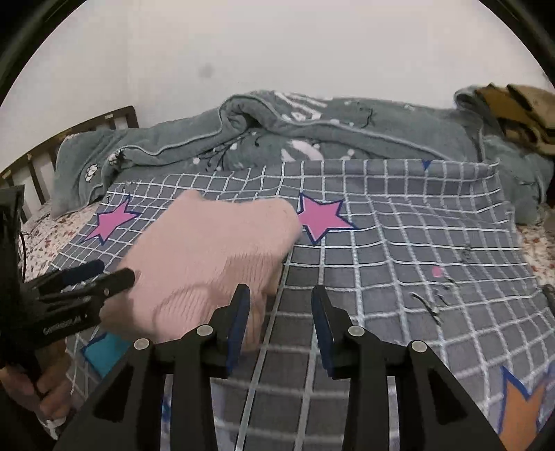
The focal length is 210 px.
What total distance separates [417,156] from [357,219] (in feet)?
0.684

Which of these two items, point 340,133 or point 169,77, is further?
point 169,77

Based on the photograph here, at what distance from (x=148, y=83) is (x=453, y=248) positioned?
1.389 m

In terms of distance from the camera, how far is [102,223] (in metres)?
0.392

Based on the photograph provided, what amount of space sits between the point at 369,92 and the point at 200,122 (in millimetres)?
598

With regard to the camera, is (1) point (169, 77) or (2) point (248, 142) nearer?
(2) point (248, 142)

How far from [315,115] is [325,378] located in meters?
0.555

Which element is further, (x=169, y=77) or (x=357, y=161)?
(x=169, y=77)

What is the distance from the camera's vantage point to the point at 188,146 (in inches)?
19.42

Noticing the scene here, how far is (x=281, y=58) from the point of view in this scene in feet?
2.023

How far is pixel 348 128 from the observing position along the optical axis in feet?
1.350

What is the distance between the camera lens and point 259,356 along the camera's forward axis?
163 mm

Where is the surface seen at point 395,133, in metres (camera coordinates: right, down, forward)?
(0.252, -0.229, 0.385)

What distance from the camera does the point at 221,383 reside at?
14.2cm

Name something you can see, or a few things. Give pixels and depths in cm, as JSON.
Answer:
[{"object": "garment", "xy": [208, 264], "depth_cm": 19.1}, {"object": "pink star", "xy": [323, 219], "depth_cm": 34.4}]

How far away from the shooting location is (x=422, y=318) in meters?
0.164

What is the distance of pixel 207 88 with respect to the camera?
2.484 ft

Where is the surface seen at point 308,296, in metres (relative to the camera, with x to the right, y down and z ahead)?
(0.029, 0.063, 0.221)
